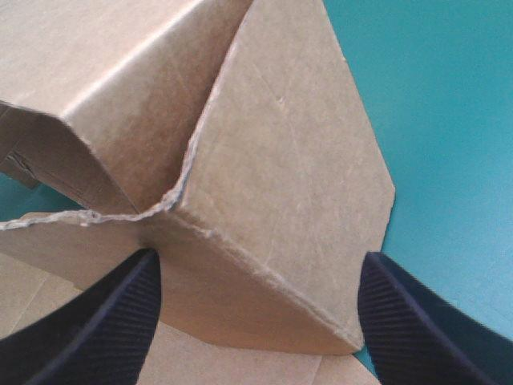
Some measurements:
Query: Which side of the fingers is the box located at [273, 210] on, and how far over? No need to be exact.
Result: Roughly 5 mm right.
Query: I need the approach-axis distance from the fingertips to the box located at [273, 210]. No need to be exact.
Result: I'd say 21 mm.
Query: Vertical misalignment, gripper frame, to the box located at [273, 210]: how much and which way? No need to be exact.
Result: A correction of 13 mm up.
